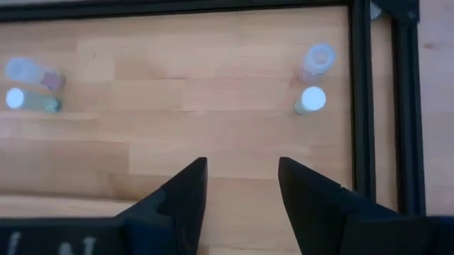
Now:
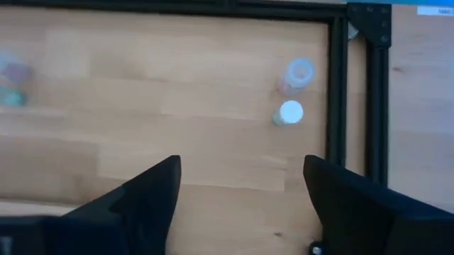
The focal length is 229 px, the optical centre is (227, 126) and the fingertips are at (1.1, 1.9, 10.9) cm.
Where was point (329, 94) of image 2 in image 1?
[352, 78]
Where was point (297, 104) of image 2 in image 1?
[319, 91]
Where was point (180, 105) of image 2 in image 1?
[200, 101]
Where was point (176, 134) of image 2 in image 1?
[198, 130]
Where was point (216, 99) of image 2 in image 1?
[235, 92]
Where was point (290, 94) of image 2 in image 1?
[311, 81]
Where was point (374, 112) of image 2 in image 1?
[404, 94]
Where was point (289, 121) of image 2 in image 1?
[312, 108]
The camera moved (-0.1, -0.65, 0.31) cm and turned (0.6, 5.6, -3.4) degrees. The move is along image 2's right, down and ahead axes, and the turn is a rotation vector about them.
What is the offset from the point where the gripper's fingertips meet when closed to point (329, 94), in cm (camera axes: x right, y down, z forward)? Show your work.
In image 1: (352, 78)
Lens distortion: small
Without the rotation = (352, 78) rotated by (-0.6, -5.6, 3.4) degrees = (327, 89)
Disparity in y = 89 − 94 = -5 px, too small to triangulate
Depth by eye ≈ 31.4 cm
Right of the camera = (x − centre x) × depth / focal length = (329 − 227) × 31.4 / 229 = 14.0 cm
Down from the camera = (y − centre y) × depth / focal length = (94 − 126) × 31.4 / 229 = -4.4 cm
Offset = (right, down, depth) − fingertips = (14.0, -4.4, 31.4) − (1.1, 1.9, 10.9) = (12.9, -6.3, 20.5) cm
If I closed now, would that point be between the fingertips? no
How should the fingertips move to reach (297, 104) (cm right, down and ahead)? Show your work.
In image 1: (319, 91)
Lens distortion: small
Without the rotation = (319, 91) rotated by (-0.6, -5.6, 3.4) degrees = (296, 99)
Disparity in y = 99 − 104 = -5 px, too small to triangulate
Depth by eye ≈ 26.0 cm
Right of the camera = (x − centre x) × depth / focal length = (297 − 227) × 26.0 / 229 = 7.9 cm
Down from the camera = (y − centre y) × depth / focal length = (104 − 126) × 26.0 / 229 = -2.5 cm
Offset = (right, down, depth) − fingertips = (7.9, -2.5, 26.0) − (1.1, 1.9, 10.9) = (6.8, -4.4, 15.1) cm
If I closed now, would that point be between the fingertips? no
